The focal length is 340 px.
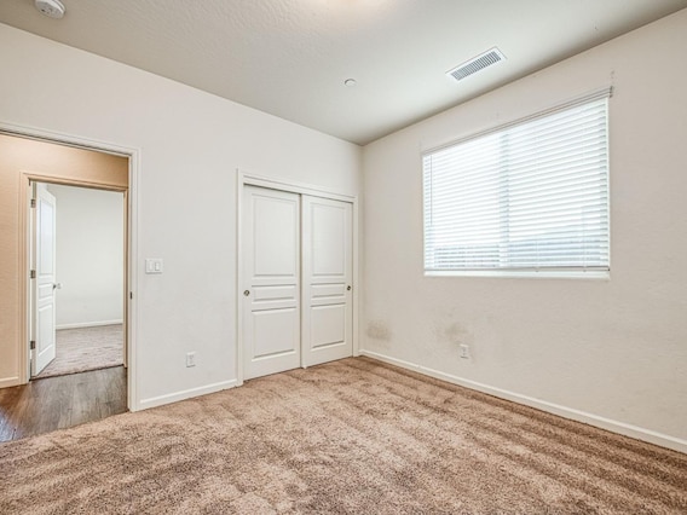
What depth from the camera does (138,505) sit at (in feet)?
5.33

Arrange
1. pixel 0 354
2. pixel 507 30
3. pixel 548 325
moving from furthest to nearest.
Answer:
1. pixel 0 354
2. pixel 548 325
3. pixel 507 30

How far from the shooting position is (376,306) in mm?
4257

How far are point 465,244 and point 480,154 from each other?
0.88 meters

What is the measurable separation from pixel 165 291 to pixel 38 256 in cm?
198

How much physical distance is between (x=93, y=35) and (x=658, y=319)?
14.0ft

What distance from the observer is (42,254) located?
12.5 ft

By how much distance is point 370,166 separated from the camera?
4.38m

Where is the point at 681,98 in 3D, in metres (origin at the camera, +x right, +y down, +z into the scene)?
(2.13, -1.00, 2.17)

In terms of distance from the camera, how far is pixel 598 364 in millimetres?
2482

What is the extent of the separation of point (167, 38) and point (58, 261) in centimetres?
600

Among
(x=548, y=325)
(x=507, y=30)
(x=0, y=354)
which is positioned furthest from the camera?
(x=0, y=354)

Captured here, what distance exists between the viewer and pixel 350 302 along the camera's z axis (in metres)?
4.40

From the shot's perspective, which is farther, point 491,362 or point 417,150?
point 417,150

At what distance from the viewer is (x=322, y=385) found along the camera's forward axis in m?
3.32

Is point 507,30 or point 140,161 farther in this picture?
point 140,161

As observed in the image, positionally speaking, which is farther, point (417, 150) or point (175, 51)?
point (417, 150)

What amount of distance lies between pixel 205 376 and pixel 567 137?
3.65 meters

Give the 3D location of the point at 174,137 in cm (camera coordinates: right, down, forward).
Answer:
(-148, -105, 295)

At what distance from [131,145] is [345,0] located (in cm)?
196

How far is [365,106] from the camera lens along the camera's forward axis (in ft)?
11.2

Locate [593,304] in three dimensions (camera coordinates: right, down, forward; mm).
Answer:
(1825, 341, 2513)

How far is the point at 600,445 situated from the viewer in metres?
2.22
